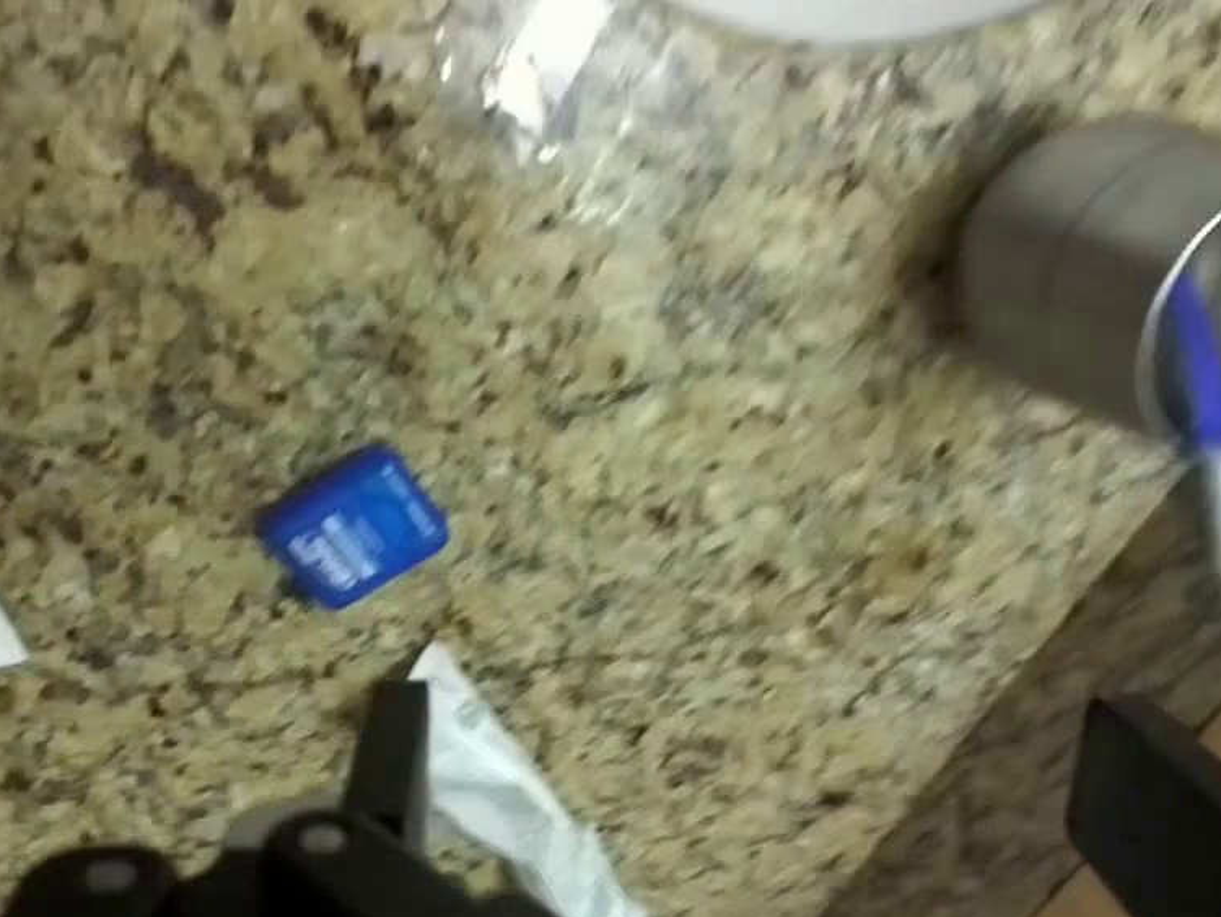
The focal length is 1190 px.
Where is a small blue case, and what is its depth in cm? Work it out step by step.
Pixel: (354, 525)
Endpoints: (285, 572), (419, 485)
Size in the image = √((419 − 285)² + (572 − 485)²) = 160 px
True size ≈ 5.2 cm
Distance from the camera = focal length × true size ÷ size in the image = 1190 × 5.2 ÷ 160 = 38.7 cm
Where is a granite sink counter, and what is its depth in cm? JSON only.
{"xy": [38, 326], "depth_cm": 35.0}
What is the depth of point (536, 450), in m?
0.398
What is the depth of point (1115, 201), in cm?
32.5
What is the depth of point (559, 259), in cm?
37.0
